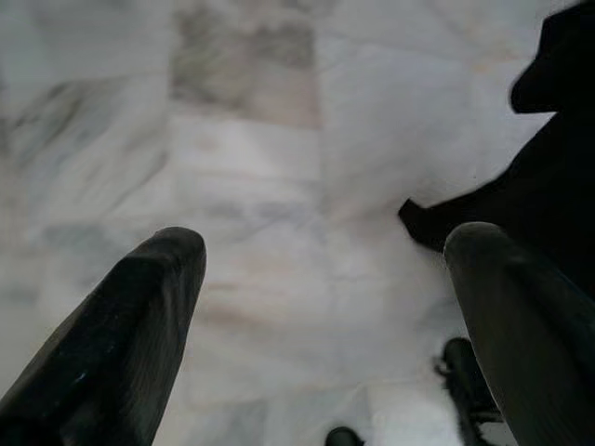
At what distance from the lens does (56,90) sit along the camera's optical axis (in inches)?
33.02

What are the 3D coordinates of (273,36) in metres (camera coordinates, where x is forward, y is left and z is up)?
(0.848, 0.062, 0.422)

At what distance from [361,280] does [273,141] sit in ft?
1.10

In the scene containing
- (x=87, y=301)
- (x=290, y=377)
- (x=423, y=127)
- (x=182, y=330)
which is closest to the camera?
(x=87, y=301)

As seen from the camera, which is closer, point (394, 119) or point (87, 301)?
point (87, 301)

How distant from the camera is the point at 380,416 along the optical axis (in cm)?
63.8

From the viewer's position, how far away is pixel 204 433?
0.63 meters

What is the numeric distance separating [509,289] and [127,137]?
34.27 inches

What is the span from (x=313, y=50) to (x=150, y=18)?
1.270 feet

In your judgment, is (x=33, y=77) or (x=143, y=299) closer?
(x=143, y=299)

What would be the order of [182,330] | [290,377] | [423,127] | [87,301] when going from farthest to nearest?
1. [423,127]
2. [290,377]
3. [182,330]
4. [87,301]

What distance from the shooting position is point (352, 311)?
677mm

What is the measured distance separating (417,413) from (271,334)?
0.931ft

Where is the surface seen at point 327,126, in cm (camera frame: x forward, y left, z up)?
(79.6, -5.6, 20.4)

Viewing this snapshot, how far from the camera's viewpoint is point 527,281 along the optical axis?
69 millimetres

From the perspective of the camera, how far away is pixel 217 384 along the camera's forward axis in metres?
0.65

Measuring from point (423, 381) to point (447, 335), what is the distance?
90 mm

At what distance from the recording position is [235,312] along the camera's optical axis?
676 mm

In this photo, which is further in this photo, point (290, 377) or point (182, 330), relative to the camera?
point (290, 377)

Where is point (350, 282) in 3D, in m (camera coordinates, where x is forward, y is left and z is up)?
(0.690, -0.089, -0.108)

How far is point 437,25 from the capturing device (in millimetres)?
849

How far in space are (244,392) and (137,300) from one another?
650 millimetres

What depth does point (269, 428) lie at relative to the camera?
634 millimetres
